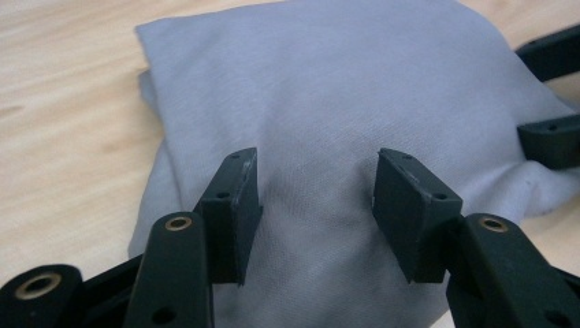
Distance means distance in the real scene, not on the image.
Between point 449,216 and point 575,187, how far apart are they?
94 millimetres

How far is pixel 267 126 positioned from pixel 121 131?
0.092 m

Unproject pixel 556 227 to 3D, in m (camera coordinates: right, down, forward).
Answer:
(0.114, 0.027, 0.127)

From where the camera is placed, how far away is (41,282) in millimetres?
56

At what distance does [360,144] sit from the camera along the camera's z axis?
0.110m

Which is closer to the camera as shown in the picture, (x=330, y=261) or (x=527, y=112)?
(x=330, y=261)

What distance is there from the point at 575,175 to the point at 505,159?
29 millimetres

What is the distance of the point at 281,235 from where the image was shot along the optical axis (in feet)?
0.317

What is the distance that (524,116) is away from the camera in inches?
5.12

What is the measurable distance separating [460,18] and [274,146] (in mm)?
136

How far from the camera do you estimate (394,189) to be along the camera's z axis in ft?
0.280

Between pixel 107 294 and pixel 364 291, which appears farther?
pixel 364 291

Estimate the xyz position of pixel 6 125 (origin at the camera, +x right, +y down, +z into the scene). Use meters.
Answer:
(-0.155, -0.021, 0.161)

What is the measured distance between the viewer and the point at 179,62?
14.7cm

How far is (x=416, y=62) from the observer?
13.8 cm

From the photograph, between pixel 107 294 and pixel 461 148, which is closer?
pixel 107 294

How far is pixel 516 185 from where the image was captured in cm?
10.8
